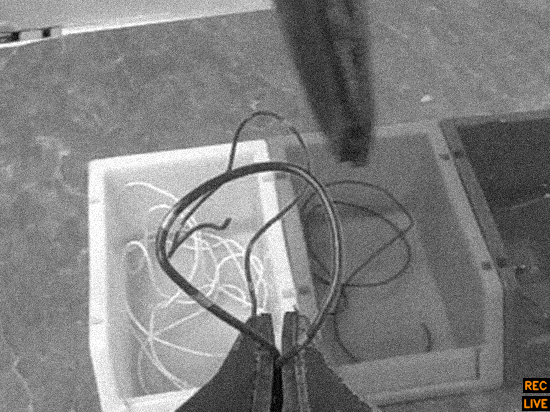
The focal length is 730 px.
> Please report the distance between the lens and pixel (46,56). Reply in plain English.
The range from the camera to pixel (46,56) is 67.9 cm.
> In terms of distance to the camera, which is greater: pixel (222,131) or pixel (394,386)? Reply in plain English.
Ranking pixel (222,131) and pixel (394,386) by depth, the farther comes out as pixel (222,131).
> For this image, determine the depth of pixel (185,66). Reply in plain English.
From the look of it, pixel (185,66) is 66.7 cm from the camera.
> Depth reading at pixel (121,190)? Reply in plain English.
In this image, the depth of pixel (121,190) is roughly 49.3 cm.
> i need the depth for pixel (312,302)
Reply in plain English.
Looking through the camera, pixel (312,302) is about 41.9 cm away.
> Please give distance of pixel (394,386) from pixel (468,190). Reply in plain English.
The distance from pixel (394,386) to pixel (468,190) is 13.6 cm.
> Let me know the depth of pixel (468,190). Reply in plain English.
Pixel (468,190) is at a depth of 47.1 cm.
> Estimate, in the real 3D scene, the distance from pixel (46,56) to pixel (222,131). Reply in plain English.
Pixel (222,131) lies at a distance from pixel (46,56) of about 19.3 cm.
